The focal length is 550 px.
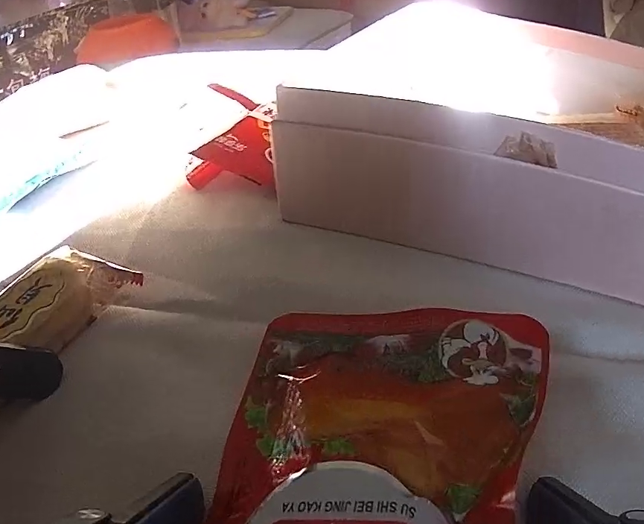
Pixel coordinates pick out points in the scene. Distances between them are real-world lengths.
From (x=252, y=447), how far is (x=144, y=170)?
23.3cm

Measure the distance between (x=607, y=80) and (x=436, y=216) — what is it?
0.206 meters

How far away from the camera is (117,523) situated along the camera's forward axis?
9.0cm

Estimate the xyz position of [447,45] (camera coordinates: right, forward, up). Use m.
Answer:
(0.085, 0.370, 0.157)

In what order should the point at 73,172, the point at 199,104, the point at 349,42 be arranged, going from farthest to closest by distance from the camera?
1. the point at 199,104
2. the point at 73,172
3. the point at 349,42

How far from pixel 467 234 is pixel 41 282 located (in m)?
0.180

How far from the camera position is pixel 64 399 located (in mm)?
186

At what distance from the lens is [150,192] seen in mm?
301

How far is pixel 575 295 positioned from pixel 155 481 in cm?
17.8

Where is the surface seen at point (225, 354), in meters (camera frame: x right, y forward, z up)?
(-0.036, 0.200, -0.033)

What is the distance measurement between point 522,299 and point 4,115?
37.5cm

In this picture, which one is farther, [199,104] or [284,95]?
[199,104]

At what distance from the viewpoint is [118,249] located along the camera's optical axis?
0.259 metres

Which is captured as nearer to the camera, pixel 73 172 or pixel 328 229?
pixel 328 229

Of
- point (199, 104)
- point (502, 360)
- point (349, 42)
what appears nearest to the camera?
point (502, 360)

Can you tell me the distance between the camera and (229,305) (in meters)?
0.221

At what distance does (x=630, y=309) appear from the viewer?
0.207 m

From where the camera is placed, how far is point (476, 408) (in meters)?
0.133

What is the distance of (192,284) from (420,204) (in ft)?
0.338

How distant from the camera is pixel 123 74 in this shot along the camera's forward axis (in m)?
0.498

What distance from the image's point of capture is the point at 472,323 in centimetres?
16.3

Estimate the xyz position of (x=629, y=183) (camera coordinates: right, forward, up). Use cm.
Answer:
(11.5, 18.6, 3.4)

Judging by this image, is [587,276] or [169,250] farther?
[169,250]
